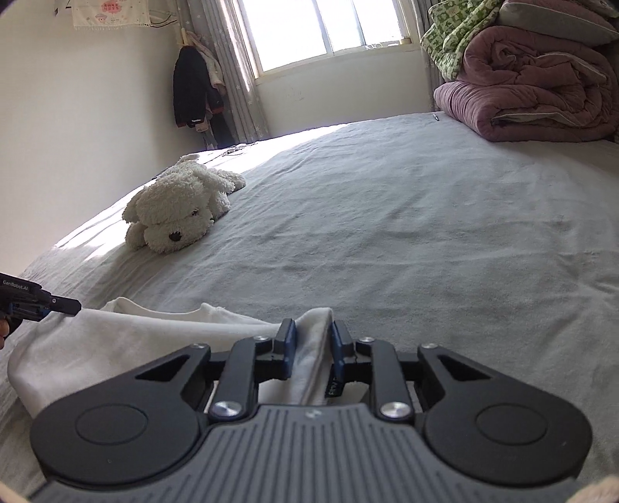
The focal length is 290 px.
Judging by eye, the rolled pink quilt at (533,96) is 45.0 cm from the camera.
Going straight from the garment at (135,341) to the dark coat at (193,92) covers 252.1 cm.
The garment at (135,341) sits 15.5 cm from the camera.
In this photo, of the spot at (273,82) and the spot at (202,368), the one closer to the camera is the spot at (202,368).
The photo places the spot at (530,235) at a depth of 22.2 cm.
